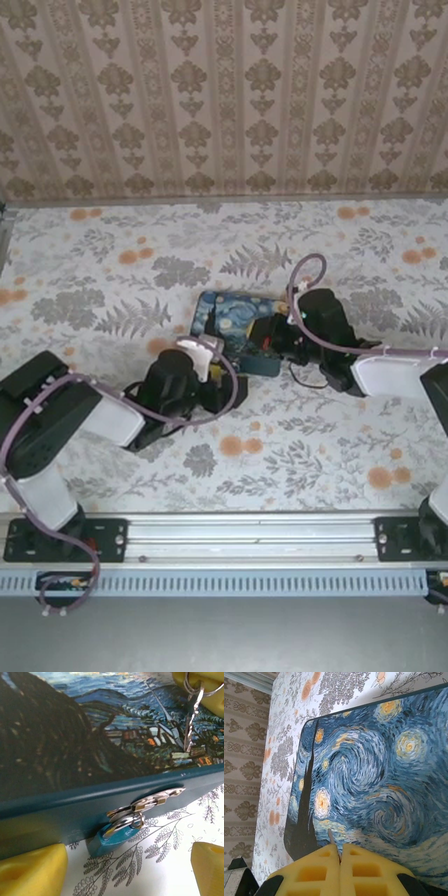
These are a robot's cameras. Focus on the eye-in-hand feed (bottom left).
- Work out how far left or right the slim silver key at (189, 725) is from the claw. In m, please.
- right by 0.023 m
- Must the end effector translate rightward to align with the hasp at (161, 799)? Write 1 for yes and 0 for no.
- 1
